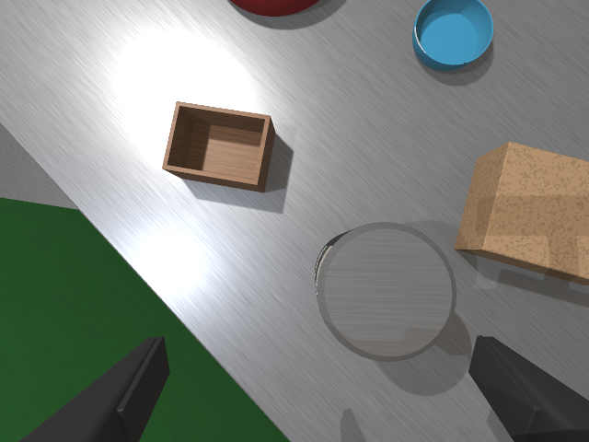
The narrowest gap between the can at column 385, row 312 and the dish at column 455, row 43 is 15.3 centimetres.
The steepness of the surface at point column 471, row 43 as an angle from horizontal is 0 degrees.
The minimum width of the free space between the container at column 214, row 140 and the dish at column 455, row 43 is 14.0 centimetres.
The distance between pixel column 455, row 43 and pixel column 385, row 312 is 25.6 centimetres.
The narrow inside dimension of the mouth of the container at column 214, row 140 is 4.9 centimetres.
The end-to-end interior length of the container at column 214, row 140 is 7.1 centimetres.
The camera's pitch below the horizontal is 85 degrees.
